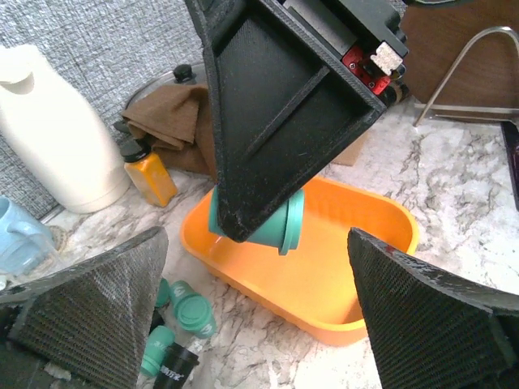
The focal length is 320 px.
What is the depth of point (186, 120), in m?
0.448
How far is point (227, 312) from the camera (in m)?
0.358
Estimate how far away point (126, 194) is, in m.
0.559
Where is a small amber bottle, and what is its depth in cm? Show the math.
Position in the image: (144, 168)
Endpoints: (129, 141), (166, 204)
Size in the image = √((166 - 129)² + (204 - 141)²) = 73 px
Actual size ≈ 11.1 cm
Depth = focal length · actual size / size in the image = 320 · 11.1 / 73 = 48.7 cm
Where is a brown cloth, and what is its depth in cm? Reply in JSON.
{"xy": [173, 121], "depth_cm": 43.3}
